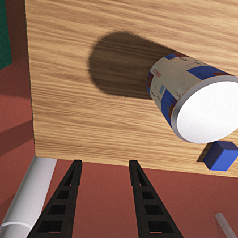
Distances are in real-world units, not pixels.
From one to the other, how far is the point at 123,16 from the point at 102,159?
246mm

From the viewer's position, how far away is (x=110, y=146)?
0.314m

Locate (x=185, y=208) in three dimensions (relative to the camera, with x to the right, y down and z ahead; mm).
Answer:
(622, 844, 1586)

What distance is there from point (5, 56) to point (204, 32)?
2.626ft

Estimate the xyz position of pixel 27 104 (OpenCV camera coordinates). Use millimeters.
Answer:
(-520, -80, 886)

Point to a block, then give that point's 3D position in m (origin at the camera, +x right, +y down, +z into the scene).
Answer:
[221,156], at (0.184, 0.068, 0.312)

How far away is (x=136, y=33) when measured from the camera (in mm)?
217

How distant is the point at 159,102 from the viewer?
193 millimetres

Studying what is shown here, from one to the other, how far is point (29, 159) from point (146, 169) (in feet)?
2.824

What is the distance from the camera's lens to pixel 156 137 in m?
0.313

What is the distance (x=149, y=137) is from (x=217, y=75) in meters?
0.182

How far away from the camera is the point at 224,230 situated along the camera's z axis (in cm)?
156.3

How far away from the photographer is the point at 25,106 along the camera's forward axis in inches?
35.06

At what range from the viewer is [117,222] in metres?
1.632

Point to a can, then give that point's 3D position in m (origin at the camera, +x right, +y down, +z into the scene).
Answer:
(197, 98), at (0.068, -0.018, 0.150)

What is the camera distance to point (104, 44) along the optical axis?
0.219 metres
